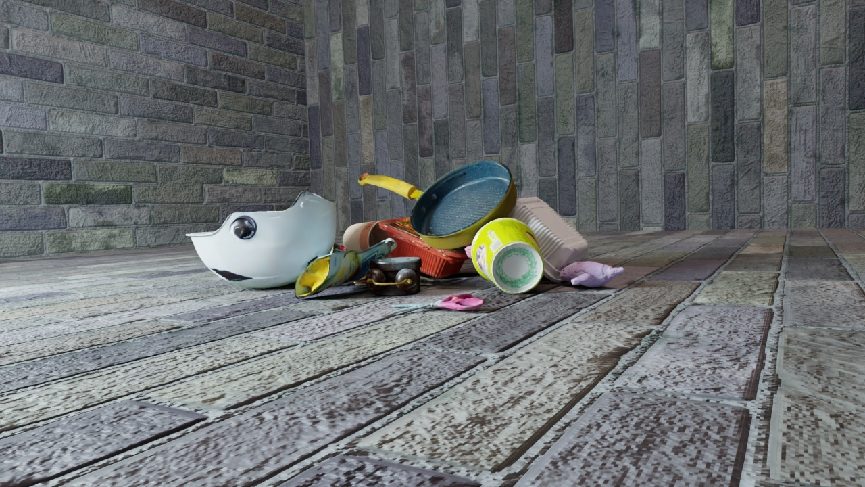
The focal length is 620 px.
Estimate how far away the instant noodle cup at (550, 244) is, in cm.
108.4
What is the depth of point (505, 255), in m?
0.902
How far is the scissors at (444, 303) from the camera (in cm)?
80.8
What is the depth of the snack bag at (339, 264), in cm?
99.1
